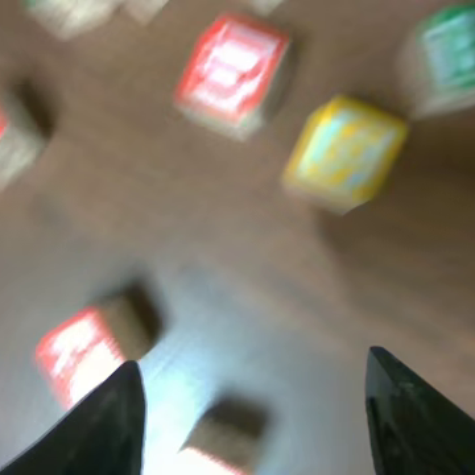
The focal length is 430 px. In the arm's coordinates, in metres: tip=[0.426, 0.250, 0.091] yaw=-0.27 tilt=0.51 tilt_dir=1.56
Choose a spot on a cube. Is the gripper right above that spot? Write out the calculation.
Cube: at (354, 136)
Where the gripper would land: (273, 328)
Error right in the image ≈ 0.031 m
Error up in the image ≈ 0.074 m
Image right, in the arm's axes = (cos(yaw), sin(yaw)) = (cos(-0.27), sin(-0.27)) = (0.964, -0.267)
Image up, in the arm's axes = (-sin(yaw), cos(yaw)) = (0.267, 0.964)
Move = error right * image right + error up * image up = 0.031 * (0.964, -0.267) + 0.074 * (0.267, 0.964) = (0.050, 0.063) m
New position = tip + move = (0.426, 0.250) + (0.050, 0.063) = (0.476, 0.313) m
Distance to move = sqrt(0.050^2 + 0.063^2) = 0.080 m
Lined up (within 0.02 m)? 0.080 >= 0.02, so no
